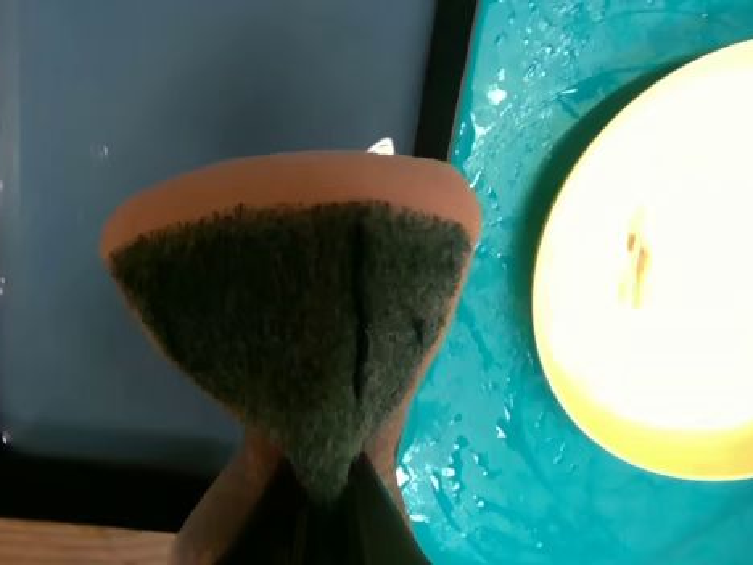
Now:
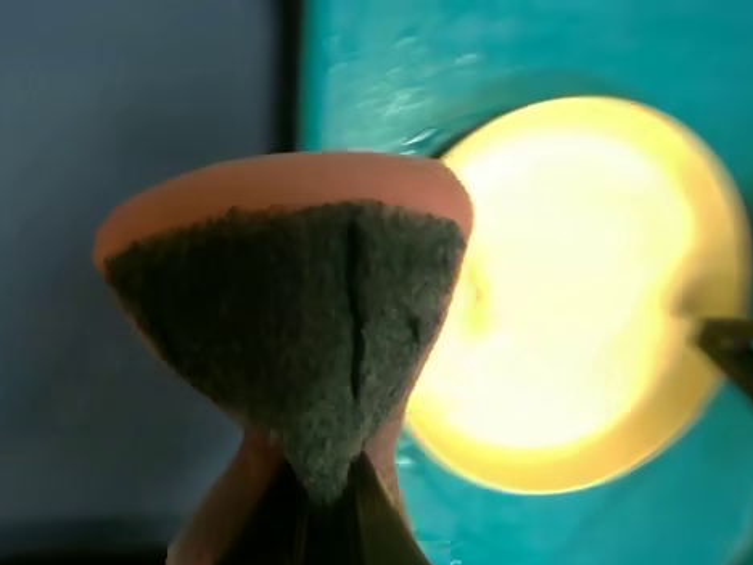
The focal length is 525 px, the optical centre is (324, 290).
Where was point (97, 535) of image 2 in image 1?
[192, 457]
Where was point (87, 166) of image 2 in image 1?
[226, 86]
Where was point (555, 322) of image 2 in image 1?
[698, 309]
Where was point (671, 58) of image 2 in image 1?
out of view
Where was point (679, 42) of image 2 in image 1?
out of view
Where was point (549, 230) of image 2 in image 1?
[709, 206]
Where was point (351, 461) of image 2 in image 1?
on the gripper
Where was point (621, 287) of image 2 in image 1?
out of view
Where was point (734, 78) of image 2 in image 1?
out of view
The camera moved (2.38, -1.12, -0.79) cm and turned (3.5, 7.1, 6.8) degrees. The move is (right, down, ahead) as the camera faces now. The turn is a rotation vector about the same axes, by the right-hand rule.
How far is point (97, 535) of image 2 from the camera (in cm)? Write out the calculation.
Match in image 1: (192, 457)
Lens distortion: small
With the camera's turn undone = (192, 457) rotated by (-3.5, -7.1, -6.8) degrees = (141, 520)
Disparity in x = 141 − 97 = 44 px
Pixels from centre = 141 − 324 = -183 px
Depth = (focal length × move right − pixels from centre × move ahead) ÷ disparity = (525 × 2.38 − (-183) × (-0.79)) ÷ 44 = (1249.5 − 144.57) ÷ 44 = 1104.93 ÷ 44 = 25.1 cm
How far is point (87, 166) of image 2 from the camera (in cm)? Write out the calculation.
Match in image 1: (226, 86)
Lens distortion: small
With the camera's turn undone = (226, 86) rotated by (-3.5, -7.1, -6.8) degrees = (137, 133)
Disparity in x = 137 − 87 = 50 px
Pixels from centre = 137 − 324 = -187 px
Depth = (focal length × move right − pixels from centre × move ahead) ÷ disparity = (525 × 2.38 − (-187) × (-0.79)) ÷ 50 = (1249.5 − 147.73) ÷ 50 = 1101.77 ÷ 50 = 22.0 cm
